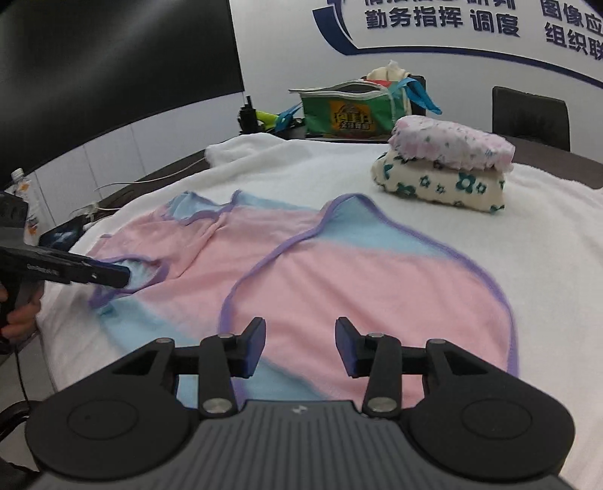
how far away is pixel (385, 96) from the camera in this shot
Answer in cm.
59.0
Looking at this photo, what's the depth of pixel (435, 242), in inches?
10.3
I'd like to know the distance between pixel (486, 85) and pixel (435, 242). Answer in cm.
238.5
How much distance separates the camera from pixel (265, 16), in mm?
2151
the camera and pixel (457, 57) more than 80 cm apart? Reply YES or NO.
YES
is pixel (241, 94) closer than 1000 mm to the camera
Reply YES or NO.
NO
